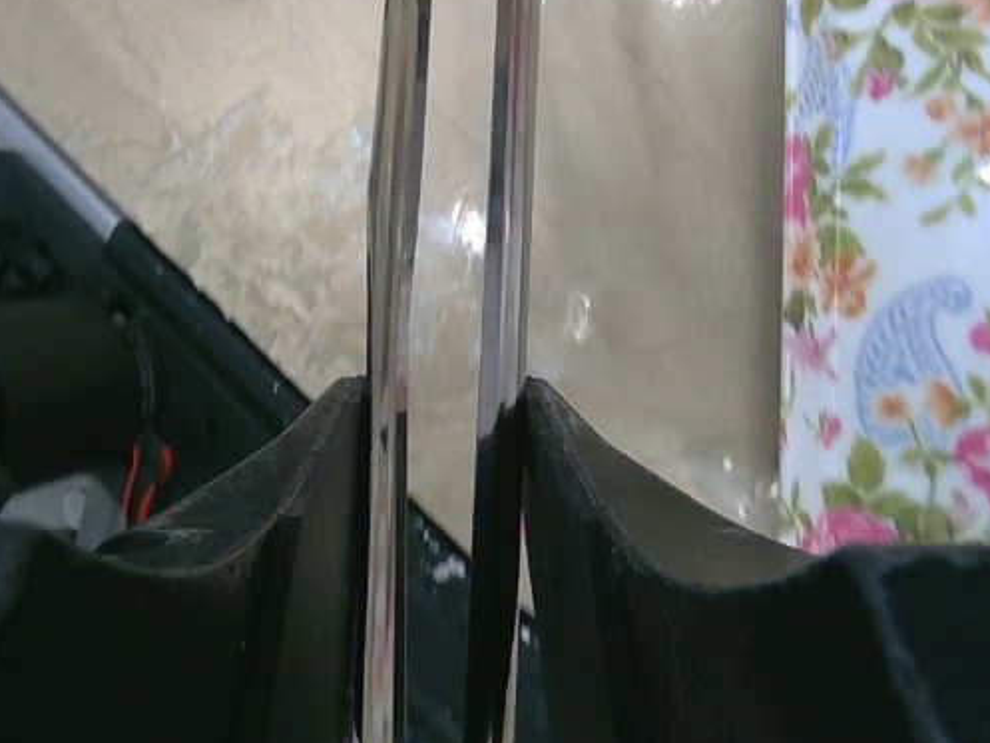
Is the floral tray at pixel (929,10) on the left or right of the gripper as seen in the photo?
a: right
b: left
a
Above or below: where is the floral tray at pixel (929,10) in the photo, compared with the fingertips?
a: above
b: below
a
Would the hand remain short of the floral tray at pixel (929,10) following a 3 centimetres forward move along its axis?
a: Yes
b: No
a
